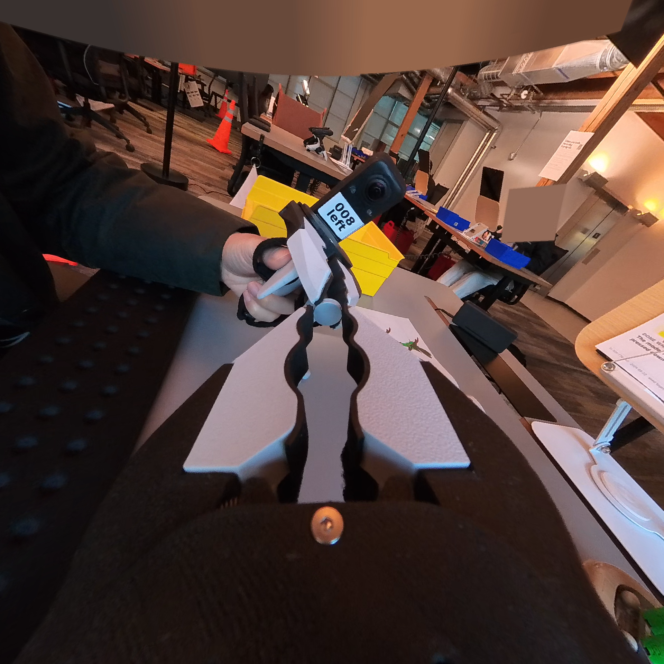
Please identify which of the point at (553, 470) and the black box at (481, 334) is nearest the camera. The point at (553, 470)
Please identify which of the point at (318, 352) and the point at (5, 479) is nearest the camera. The point at (5, 479)
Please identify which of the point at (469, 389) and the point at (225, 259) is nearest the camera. The point at (225, 259)
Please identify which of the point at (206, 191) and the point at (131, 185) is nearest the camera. The point at (131, 185)
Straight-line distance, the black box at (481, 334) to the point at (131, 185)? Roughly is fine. 0.66 metres
